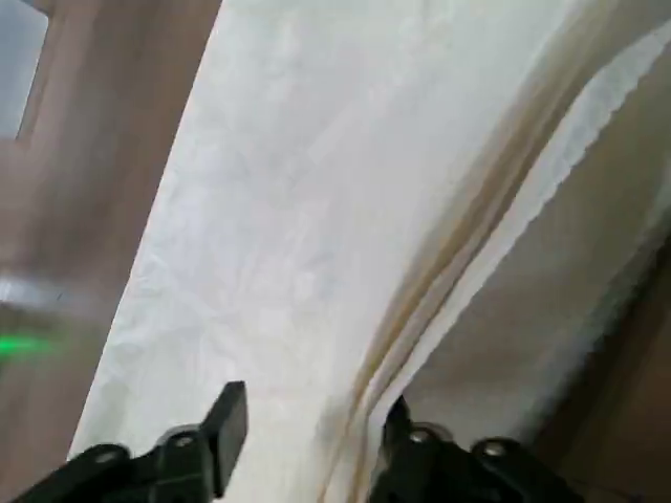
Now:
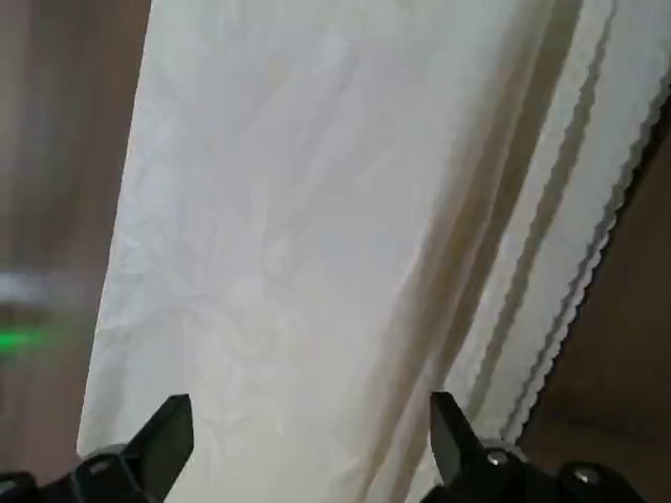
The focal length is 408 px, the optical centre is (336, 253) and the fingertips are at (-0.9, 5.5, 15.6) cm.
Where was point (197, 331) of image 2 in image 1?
[213, 353]
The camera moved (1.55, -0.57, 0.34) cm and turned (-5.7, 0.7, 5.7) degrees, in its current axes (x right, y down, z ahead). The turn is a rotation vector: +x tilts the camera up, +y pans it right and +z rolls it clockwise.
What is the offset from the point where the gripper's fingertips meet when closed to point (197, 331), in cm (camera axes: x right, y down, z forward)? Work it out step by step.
Same point in image 1: (213, 353)
Lens distortion: small
With the camera's turn undone = (213, 353) rotated by (5.7, -0.7, -5.7) degrees = (219, 323)
Shift in x = 219 − 197 = 22 px
Pixels from centre = 219 − 336 = -117 px
Depth = (focal length × move right − pixels from centre × move ahead) ÷ shift = (408 × 1.55 − (-117) × 0.34) ÷ 22 = (632.4 − (-39.78)) ÷ 22 = 672.18 ÷ 22 = 30.6 cm
Right of the camera = (x − centre x) × depth ÷ focal length = (197 − 336) × 30.6 ÷ 408 = -10.4 cm
Down from the camera = (y − centre y) × depth ÷ focal length = (331 − 253) × 30.6 ÷ 408 = 5.9 cm
Offset = (right, down, depth) − fingertips = (-10.4, 5.9, 30.6) − (-0.9, 5.5, 15.6) = (-9.5, 0.4, 15.0) cm
Would the fingertips close on that exact spot? no
